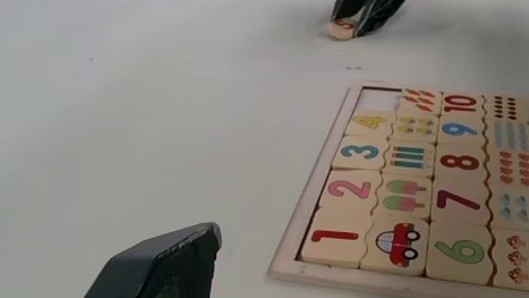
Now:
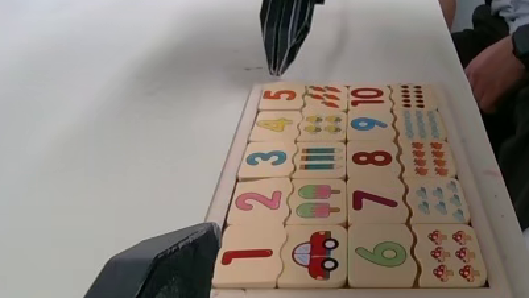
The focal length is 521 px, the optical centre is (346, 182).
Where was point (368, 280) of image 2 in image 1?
[445, 272]
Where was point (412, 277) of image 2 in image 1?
[487, 276]
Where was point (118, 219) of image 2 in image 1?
[223, 191]
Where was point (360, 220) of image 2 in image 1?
[443, 218]
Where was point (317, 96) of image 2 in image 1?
[411, 99]
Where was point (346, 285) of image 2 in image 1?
[423, 274]
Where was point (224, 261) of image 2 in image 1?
[314, 239]
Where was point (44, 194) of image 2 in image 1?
[162, 162]
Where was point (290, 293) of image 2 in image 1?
[371, 274]
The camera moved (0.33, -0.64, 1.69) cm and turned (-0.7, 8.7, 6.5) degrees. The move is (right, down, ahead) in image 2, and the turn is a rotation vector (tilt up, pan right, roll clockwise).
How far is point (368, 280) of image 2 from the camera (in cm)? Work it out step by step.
In image 1: (445, 272)
Lens distortion: small
Corrected for the turn = (445, 272) rotated by (0.7, -8.7, -6.5) degrees = (374, 257)
Shift in y = 257 - 280 = -23 px
Pixels from centre = 257 - 182 = 75 px
Depth = (focal length * move down - pixels from centre * move ahead) / shift = (521 * (-0.64) - 75 * 1.69) / (-23) = (-333.44 - 126.75) / (-23) = -460.19 / (-23) = 20.0 cm
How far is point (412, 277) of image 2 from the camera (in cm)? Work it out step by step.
In image 1: (487, 276)
Lens distortion: small
Corrected for the turn = (487, 276) rotated by (0.7, -8.7, -6.5) degrees = (414, 255)
Shift in y = 255 - 277 = -22 px
Pixels from centre = 255 - 182 = 73 px
Depth = (focal length * move down - pixels from centre * move ahead) / shift = (521 * (-0.64) - 73 * 1.69) / (-22) = (-333.44 - 123.37) / (-22) = -456.81 / (-22) = 20.8 cm
